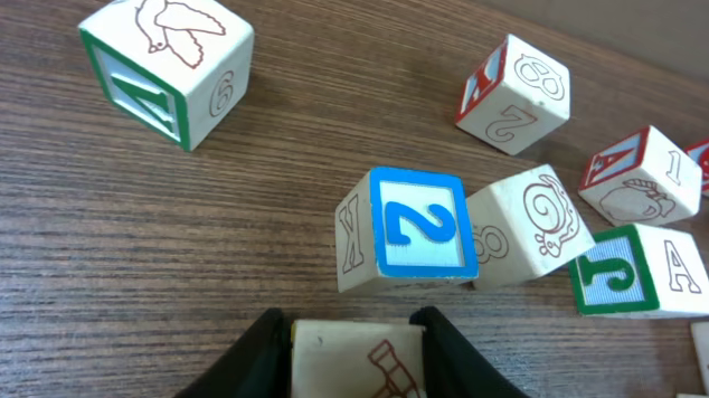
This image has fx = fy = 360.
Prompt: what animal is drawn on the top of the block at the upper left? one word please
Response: bird

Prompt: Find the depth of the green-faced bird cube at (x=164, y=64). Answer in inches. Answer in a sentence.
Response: The range from the camera to the green-faced bird cube at (x=164, y=64) is 3.6 in.

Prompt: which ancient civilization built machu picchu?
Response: the inca built machu picchu in the 15th century.

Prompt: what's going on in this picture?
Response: a black gripper is at a pale block on a wood-grain surface, with several letter and number blocks scattered around it.

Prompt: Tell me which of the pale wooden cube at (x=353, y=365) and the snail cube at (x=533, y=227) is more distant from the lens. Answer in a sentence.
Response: Of the pale wooden cube at (x=353, y=365) and the snail cube at (x=533, y=227), the more remote from the camera is the snail cube.

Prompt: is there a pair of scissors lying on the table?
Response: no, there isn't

